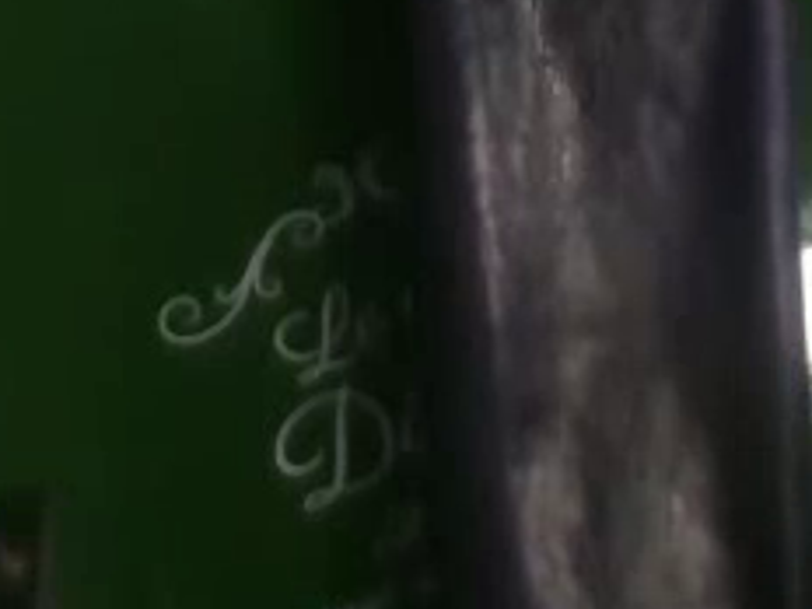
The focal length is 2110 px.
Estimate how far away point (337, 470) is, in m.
0.233
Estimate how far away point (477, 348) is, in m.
0.206
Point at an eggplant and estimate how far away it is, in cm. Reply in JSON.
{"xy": [603, 239], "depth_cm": 20.5}
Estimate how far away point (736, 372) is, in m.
0.201
